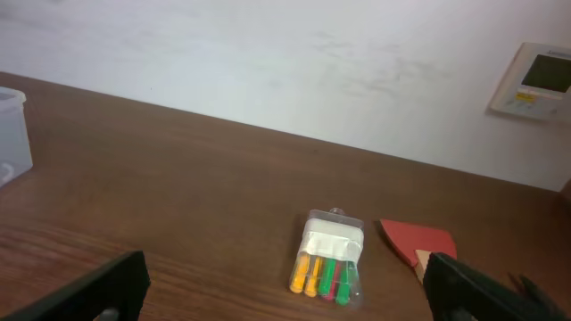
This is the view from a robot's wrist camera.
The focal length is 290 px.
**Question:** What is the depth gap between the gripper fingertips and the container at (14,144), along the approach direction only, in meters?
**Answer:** Depth-wise, along the approach, the container at (14,144) lies in front of the fingers by 0.243 meters.

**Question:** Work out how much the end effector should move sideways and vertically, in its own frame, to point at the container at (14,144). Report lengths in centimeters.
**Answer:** The sideways and vertical offset from the gripper's axis to the container at (14,144) is 32.0 centimeters left and 5.4 centimeters down.

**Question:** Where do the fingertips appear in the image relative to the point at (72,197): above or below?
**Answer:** In the image, the fingertips are below the point at (72,197).

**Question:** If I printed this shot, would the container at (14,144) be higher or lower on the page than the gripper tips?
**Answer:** The container at (14,144) is higher in the shot.

